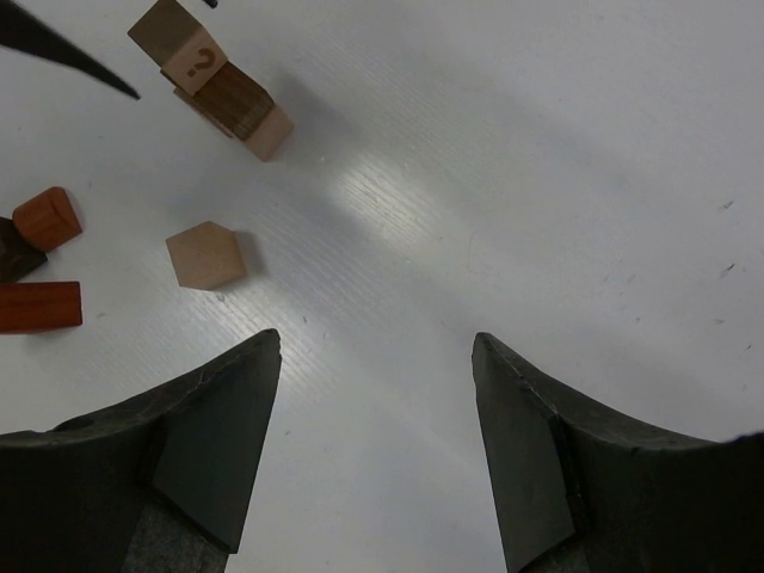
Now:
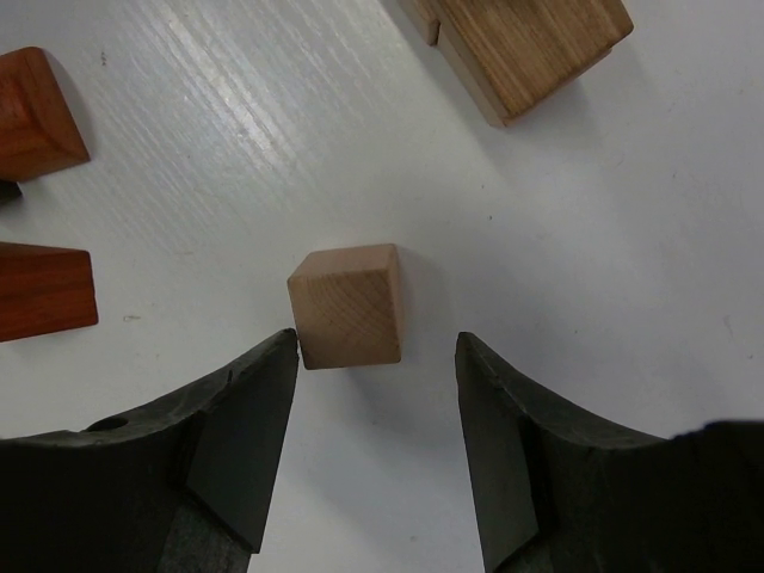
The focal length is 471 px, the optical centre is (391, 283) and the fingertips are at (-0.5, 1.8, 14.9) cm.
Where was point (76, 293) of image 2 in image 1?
[69, 304]
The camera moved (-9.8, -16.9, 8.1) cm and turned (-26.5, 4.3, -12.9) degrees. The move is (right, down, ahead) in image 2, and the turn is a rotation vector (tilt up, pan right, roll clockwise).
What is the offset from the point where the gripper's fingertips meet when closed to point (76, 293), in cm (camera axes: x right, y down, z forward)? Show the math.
Same point in image 1: (69, 304)
Lens distortion: small
With the camera's turn undone = (69, 304) rotated by (26.5, -4.3, 12.9) degrees = (-5, -28)
Disparity in y = -28 − 293 = -321 px
Pixels from centre = -28 − 283 = -311 px
Depth = (focal length × move down − pixels from centre × move ahead) / disparity = (471 × (-16.9) − (-311) × 8.1) / (-321) = (-7959.9 − (-2519.1)) / (-321) = -5440.8 / (-321) = 16.9 cm
Right of the camera = (x − centre x) × depth / focal length = (76 − 391) × 16.9 / 471 = -11.3 cm
Down from the camera = (y − centre y) × depth / focal length = (293 − 283) × 16.9 / 471 = 0.4 cm
From the fingertips = (right, down, depth) − fingertips = (-11.3, 0.4, 16.9) − (-0.5, 1.8, 14.9) = (-10.8, -1.4, 2.0) cm
Between the fingers? no
